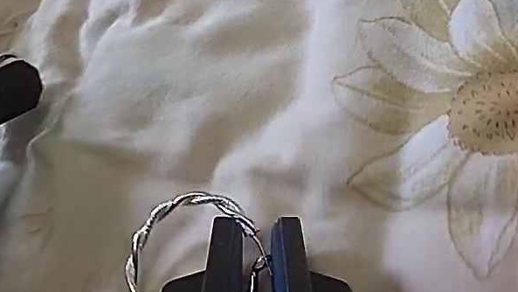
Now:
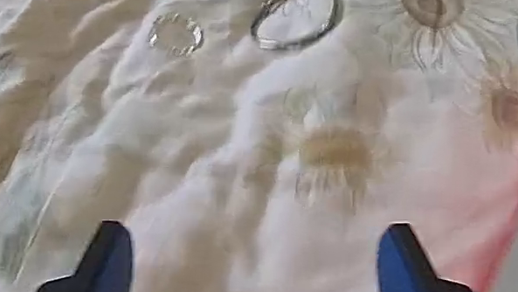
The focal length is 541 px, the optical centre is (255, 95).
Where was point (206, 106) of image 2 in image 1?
[244, 26]
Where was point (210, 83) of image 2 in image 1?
out of view
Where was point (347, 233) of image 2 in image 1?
out of view
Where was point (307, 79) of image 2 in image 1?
out of view
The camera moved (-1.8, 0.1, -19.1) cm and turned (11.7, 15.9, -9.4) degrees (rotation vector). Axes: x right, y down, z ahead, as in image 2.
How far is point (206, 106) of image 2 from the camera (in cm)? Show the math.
Same point in image 1: (244, 26)
Lens distortion: small
Without the rotation = (244, 26) rotated by (-11.7, -15.9, 9.4) degrees = (92, 123)
Shift in x = 92 - 206 = -114 px
Pixels from centre = 92 - 255 = -163 px
Depth = (focal length * move right - pixels from centre * move ahead) / shift = (541 * (-1.8) - (-163) * (-19.1)) / (-114) = (-973.8 - 3113.3) / (-114) = -4087.1 / (-114) = 35.9 cm
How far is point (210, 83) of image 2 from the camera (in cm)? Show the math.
Same point in image 1: out of view, so can't triangulate
Depth: about 37.2 cm
